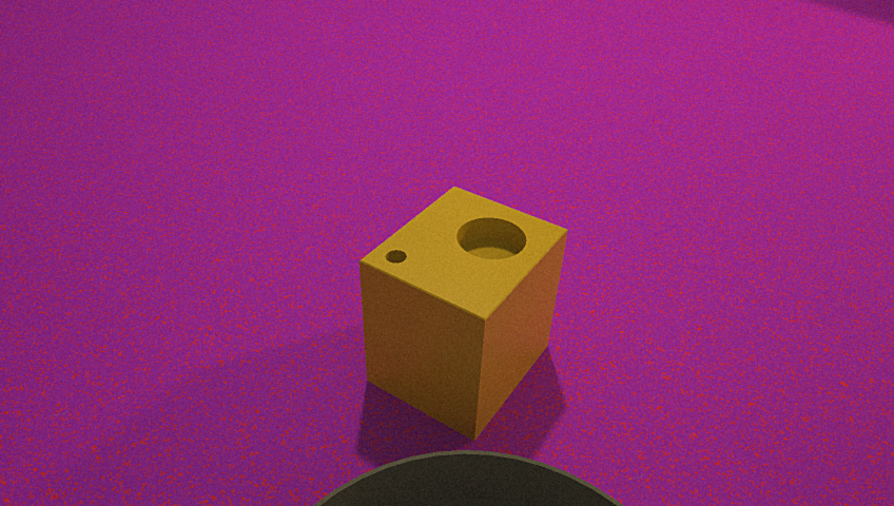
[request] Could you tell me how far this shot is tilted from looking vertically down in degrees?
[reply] 52
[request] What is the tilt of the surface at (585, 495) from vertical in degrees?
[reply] 0
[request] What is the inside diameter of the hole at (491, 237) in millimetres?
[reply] 28
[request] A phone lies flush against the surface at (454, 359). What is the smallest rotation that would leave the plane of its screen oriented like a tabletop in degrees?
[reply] 90
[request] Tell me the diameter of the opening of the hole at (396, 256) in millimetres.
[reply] 8
